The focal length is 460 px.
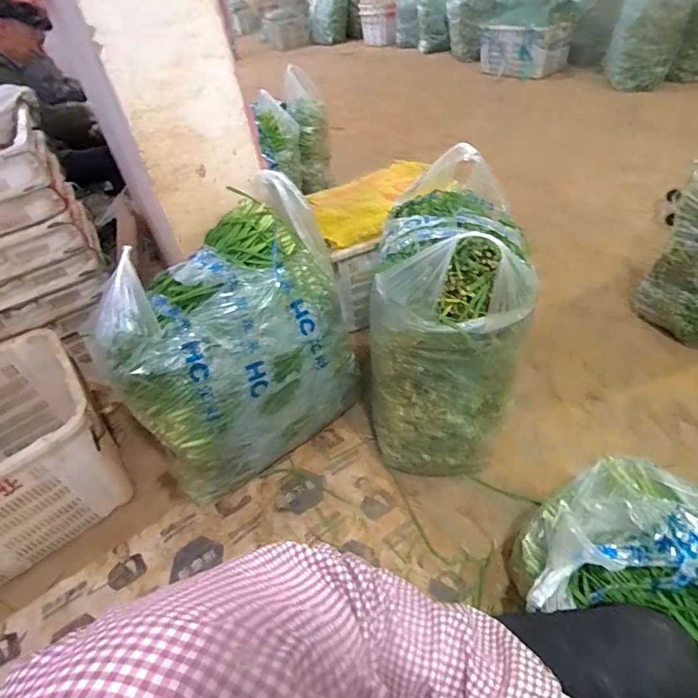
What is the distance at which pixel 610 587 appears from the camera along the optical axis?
783 millimetres

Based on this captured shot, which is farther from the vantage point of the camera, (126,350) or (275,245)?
(275,245)

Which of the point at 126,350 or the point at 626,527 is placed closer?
the point at 626,527

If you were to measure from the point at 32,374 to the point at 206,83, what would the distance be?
0.957m

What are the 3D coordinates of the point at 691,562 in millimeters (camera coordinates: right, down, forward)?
(547, 341, 742)

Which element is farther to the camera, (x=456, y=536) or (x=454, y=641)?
(x=456, y=536)

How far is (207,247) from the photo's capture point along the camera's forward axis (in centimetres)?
104.2

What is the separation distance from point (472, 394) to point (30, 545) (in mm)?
1111

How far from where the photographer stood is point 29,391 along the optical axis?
4.410ft

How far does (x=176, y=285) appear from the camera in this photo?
101.4 cm

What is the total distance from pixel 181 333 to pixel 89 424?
33.0 cm

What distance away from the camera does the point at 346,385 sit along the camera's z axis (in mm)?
1264

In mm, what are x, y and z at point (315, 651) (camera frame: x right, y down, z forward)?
(-16, 147, 223)

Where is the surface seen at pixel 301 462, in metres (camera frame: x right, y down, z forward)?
(-0.130, 0.305, 1.229)

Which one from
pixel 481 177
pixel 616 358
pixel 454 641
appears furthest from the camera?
pixel 616 358

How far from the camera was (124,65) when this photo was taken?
91.1cm

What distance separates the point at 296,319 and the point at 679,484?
0.833 metres

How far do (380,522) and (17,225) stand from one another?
123.9 cm

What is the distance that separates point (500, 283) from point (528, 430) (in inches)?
26.55

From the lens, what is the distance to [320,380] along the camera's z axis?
45.54 inches

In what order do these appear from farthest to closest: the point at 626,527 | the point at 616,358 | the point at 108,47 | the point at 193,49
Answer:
the point at 616,358
the point at 193,49
the point at 108,47
the point at 626,527

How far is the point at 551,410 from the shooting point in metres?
1.336

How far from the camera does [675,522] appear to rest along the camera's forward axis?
0.773m
